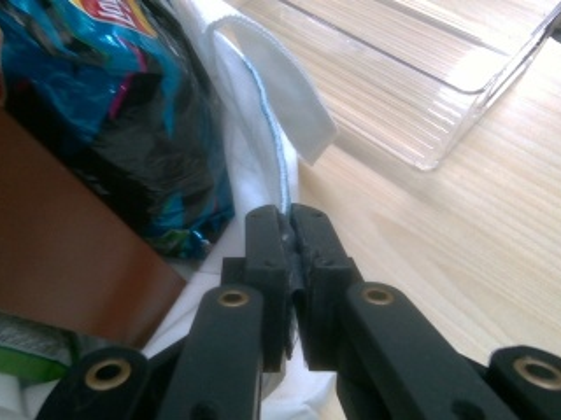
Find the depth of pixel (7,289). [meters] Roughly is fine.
Its depth is about 0.12 m.
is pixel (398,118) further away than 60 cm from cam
no
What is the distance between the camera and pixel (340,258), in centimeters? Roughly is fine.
The camera is 8 cm from pixel (340,258).
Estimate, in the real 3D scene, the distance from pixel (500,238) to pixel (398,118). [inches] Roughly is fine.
It comes to 5 in.
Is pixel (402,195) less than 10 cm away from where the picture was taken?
no
